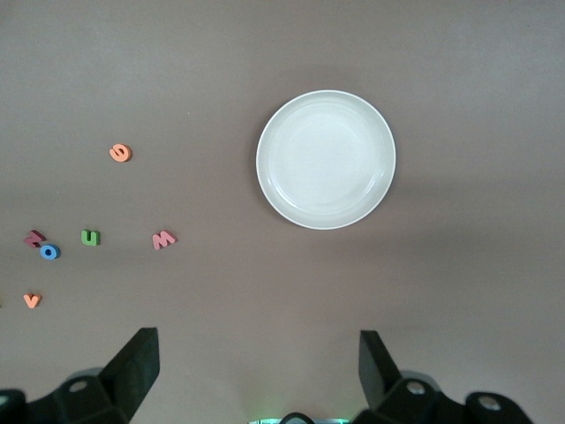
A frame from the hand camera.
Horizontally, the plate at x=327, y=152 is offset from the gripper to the right.
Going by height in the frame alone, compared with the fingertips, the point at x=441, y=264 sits higher.
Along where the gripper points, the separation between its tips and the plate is 14 in.
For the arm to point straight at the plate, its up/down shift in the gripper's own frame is 4 in up.
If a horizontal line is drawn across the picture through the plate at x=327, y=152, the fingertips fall below it.
